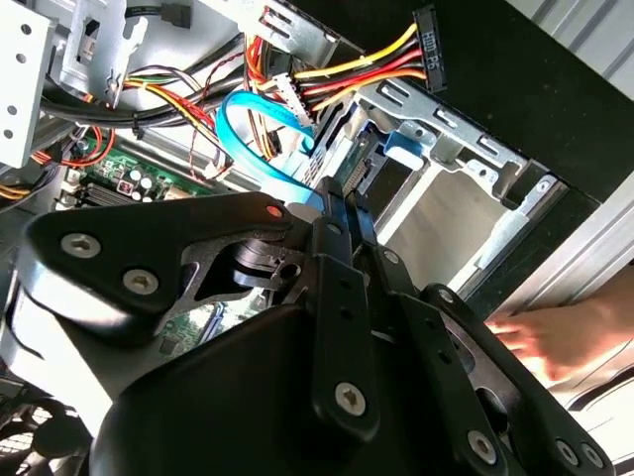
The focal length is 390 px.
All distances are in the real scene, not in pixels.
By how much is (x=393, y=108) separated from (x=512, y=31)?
45mm

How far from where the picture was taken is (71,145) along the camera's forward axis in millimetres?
283

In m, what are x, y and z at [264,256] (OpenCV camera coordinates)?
(-0.014, 0.006, 0.109)

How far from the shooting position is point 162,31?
271mm

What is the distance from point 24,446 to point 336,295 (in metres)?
0.374

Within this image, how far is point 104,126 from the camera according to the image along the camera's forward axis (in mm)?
239

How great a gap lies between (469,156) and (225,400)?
5.78 inches

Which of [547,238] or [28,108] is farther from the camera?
[547,238]

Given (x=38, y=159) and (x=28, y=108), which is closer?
(x=28, y=108)

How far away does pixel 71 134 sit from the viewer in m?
0.274

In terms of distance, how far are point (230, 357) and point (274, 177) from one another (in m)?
0.099

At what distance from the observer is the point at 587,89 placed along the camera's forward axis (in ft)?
0.457

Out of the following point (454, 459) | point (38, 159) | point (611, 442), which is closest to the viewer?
point (454, 459)

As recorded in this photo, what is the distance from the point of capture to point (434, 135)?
16.1cm

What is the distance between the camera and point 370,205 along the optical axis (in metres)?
0.182

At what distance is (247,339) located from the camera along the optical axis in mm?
75

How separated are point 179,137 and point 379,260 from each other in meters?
0.242

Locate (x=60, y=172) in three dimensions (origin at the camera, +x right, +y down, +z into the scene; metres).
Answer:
(-0.209, -0.052, 0.317)

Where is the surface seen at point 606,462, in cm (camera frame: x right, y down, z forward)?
(6.3, 4.9, 8.4)

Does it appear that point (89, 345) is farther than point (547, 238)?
No

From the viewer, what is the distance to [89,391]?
0.210 feet

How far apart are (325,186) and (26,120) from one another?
0.375 feet

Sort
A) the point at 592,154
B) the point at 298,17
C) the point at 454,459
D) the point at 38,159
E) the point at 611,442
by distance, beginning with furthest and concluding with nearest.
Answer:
the point at 611,442 > the point at 38,159 > the point at 592,154 > the point at 298,17 > the point at 454,459
